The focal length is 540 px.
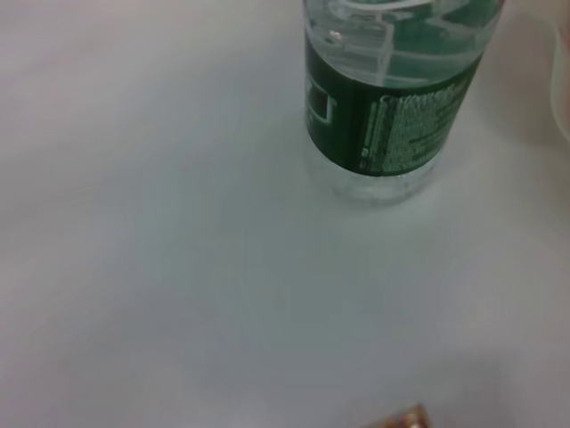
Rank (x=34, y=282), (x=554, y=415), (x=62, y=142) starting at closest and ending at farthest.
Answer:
(x=554, y=415) < (x=34, y=282) < (x=62, y=142)

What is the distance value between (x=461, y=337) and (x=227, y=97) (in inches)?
6.02

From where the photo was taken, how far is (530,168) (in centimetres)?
24.2

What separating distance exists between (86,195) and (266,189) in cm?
8.0

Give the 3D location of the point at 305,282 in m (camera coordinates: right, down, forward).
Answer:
(0.006, 0.028, 0.222)

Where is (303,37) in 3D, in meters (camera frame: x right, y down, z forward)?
(0.006, -0.092, 0.280)

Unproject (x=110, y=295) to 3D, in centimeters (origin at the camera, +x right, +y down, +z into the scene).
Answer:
(-7.4, 3.3, 22.2)

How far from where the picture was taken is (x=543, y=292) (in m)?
0.218

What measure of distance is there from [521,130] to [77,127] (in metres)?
0.208

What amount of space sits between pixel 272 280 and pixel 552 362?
0.365 ft

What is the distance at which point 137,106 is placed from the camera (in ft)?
0.864

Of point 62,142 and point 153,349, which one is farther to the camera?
point 62,142

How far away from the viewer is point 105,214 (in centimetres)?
23.8

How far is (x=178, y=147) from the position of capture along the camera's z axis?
252 millimetres

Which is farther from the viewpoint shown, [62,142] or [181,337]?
[62,142]

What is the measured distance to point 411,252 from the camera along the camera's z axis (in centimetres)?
22.6

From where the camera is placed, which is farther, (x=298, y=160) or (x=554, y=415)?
(x=298, y=160)

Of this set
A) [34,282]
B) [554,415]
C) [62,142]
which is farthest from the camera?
[62,142]

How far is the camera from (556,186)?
0.238 metres

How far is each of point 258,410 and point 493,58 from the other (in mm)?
200

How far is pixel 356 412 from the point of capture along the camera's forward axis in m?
0.200

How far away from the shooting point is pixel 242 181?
243 mm

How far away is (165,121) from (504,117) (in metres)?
0.160
